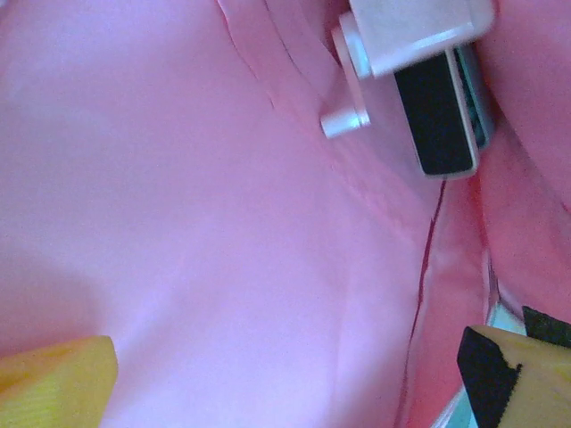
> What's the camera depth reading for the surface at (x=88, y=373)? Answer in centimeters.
8.3 centimetres.
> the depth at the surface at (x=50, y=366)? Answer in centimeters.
7.3 centimetres.
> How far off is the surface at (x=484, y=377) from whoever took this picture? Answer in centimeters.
8.2 centimetres.
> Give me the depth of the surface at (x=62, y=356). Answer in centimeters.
7.8 centimetres.
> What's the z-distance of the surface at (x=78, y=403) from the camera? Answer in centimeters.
8.0 centimetres.
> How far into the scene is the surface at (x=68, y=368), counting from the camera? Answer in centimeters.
7.6 centimetres.
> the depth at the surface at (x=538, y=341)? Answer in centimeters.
7.8 centimetres.
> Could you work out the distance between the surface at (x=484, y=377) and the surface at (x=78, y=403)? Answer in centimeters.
9.5 centimetres.
